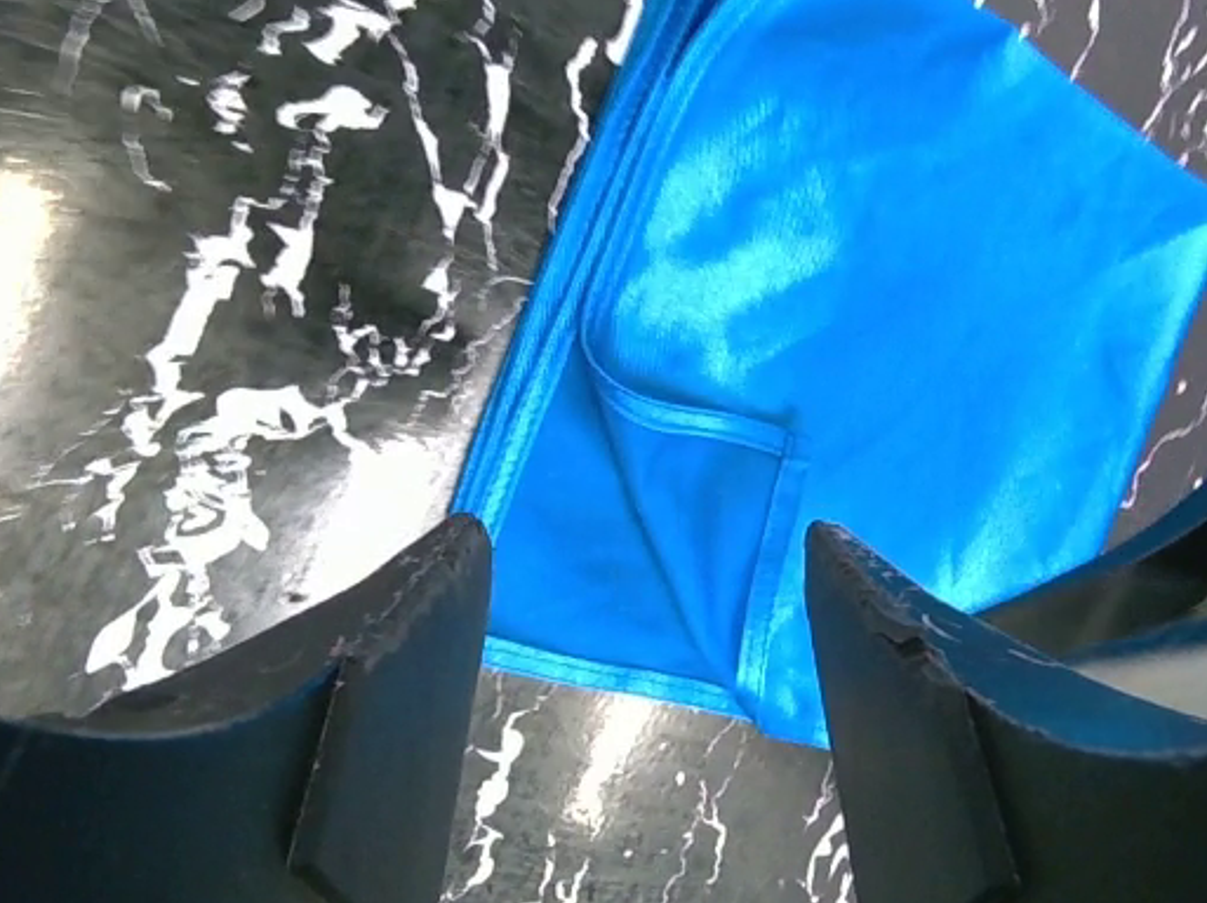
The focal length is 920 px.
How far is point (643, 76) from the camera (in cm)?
25.0
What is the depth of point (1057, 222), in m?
0.32
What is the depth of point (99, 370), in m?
0.21
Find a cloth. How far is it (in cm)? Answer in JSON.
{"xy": [874, 283], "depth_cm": 29.7}
